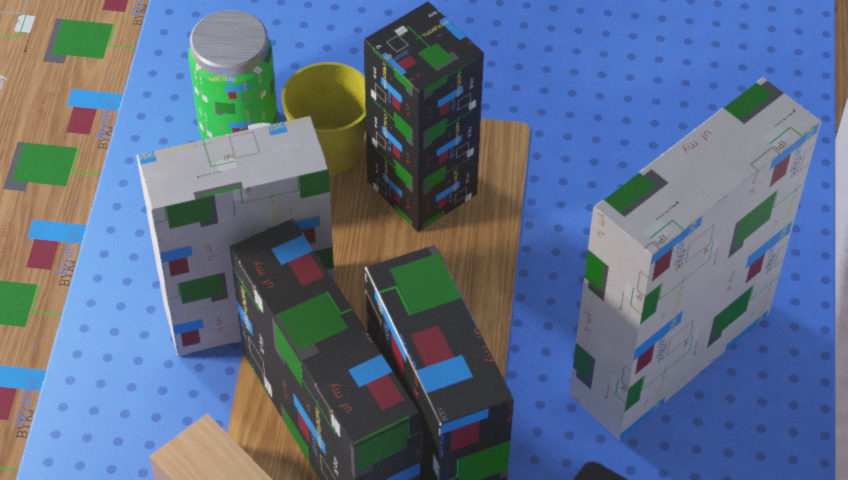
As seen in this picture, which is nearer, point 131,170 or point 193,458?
point 193,458

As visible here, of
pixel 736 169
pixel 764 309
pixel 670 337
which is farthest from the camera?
pixel 764 309

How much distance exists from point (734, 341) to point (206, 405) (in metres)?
0.475

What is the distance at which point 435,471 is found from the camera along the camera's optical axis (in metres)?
1.544

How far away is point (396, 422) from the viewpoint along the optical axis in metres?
1.511

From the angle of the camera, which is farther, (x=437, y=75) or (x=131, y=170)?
(x=131, y=170)

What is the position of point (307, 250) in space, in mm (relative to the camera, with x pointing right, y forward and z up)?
(-96, 1606, -9)

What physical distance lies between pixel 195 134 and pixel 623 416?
52.0 centimetres

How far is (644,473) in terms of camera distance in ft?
5.504

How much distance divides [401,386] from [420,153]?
27.6cm

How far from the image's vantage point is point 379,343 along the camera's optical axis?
159.8 centimetres

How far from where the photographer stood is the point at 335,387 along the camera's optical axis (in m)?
1.529

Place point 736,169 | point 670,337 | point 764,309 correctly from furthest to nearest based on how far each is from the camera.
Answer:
1. point 764,309
2. point 670,337
3. point 736,169

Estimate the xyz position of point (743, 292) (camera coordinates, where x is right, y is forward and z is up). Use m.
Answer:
(0.276, 1.681, -0.045)

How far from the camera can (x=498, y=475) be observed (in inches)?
62.09

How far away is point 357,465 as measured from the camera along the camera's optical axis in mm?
1528

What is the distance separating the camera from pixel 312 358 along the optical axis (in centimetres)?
154.5

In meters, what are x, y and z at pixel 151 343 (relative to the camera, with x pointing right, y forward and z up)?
(-0.245, 1.752, -0.093)

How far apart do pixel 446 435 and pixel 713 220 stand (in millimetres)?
267

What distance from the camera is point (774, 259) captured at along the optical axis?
1.685 metres

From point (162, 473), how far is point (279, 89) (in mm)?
459

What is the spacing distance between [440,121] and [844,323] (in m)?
0.685
